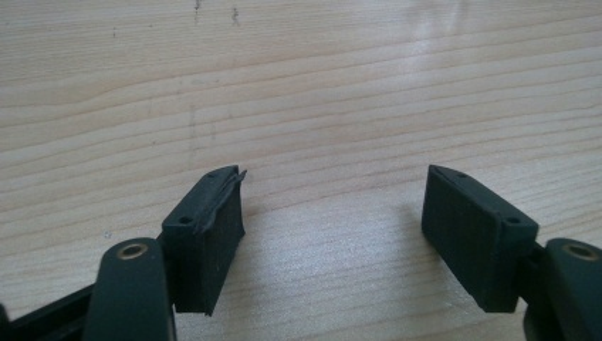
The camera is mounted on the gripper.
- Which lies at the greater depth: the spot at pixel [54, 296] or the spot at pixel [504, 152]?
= spot at pixel [504, 152]
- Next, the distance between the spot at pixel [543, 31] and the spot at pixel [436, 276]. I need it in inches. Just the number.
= 5.8
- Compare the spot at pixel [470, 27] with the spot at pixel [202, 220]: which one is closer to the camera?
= spot at pixel [202, 220]
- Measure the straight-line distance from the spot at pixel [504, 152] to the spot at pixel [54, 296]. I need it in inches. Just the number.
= 6.9
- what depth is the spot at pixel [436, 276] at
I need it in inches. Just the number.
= 4.1
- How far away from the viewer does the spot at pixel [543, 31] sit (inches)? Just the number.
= 6.3
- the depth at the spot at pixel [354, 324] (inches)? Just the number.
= 3.8
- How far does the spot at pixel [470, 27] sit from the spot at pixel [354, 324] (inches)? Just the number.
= 6.3
